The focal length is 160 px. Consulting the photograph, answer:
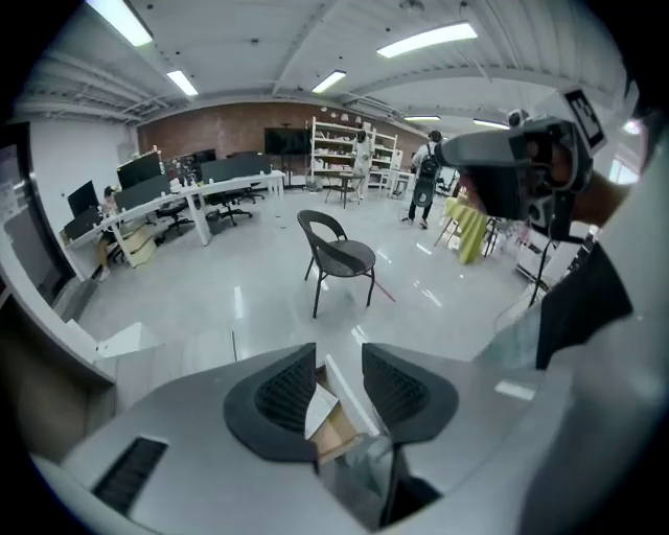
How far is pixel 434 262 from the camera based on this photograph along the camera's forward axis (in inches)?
72.87

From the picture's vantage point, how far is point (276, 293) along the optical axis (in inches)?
51.80

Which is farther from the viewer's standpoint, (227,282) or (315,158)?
(315,158)

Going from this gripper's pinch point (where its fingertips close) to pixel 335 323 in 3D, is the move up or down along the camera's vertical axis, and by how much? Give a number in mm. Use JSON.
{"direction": "down", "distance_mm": 362}

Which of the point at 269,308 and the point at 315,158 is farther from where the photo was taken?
the point at 315,158

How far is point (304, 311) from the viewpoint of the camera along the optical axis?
1190 millimetres

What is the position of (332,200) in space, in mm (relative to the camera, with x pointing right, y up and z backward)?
(-128, 1647, -3682)

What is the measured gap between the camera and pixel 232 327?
1.009m

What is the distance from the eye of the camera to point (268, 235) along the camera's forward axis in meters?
2.098

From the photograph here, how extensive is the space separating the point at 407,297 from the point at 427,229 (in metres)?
1.967

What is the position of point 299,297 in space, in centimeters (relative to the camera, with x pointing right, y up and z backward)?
(-32.6, -25.2, -130.0)

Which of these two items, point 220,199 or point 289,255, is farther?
point 220,199

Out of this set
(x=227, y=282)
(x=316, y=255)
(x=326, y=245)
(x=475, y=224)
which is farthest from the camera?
(x=475, y=224)

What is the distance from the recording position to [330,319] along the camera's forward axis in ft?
3.798

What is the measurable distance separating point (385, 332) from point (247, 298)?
1.154 metres

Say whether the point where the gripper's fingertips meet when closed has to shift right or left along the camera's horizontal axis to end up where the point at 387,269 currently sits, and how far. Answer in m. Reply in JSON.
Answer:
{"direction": "right", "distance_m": 0.527}

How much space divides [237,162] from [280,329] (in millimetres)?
1909

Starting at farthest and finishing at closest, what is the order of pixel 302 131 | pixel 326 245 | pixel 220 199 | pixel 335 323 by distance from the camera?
pixel 302 131 → pixel 220 199 → pixel 335 323 → pixel 326 245

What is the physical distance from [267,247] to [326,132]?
3872 mm

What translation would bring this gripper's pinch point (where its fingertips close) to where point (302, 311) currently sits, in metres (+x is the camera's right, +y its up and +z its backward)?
(-0.284, -0.293, -1.079)

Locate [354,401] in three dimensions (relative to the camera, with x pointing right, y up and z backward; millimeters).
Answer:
(35, -282, -273)

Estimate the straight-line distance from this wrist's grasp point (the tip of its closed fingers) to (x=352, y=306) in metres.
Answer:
1.190

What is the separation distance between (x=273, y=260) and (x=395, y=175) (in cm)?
446.2

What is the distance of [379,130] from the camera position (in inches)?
157.21

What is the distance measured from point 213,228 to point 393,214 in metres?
3.320

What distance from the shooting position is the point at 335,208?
10.427 feet

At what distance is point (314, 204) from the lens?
10.871 ft
